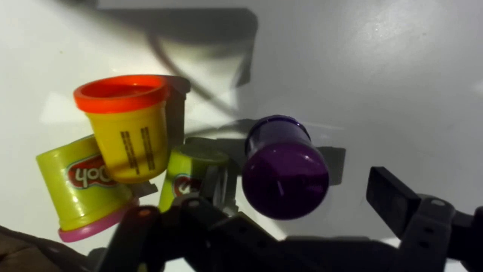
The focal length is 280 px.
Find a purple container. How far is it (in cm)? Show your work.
Location: (285, 171)
Endpoints: (243, 167), (326, 167)
Span in pixels = 326 - 243 = 83 px
Actual span ~ 4.3 cm
Distance = focal length * actual span / span in pixels = 280 * 4.3 / 83 = 14.5 cm
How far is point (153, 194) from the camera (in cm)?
21.2
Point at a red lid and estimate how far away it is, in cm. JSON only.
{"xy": [113, 101], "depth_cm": 14.0}
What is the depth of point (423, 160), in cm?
19.7
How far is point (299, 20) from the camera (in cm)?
16.8
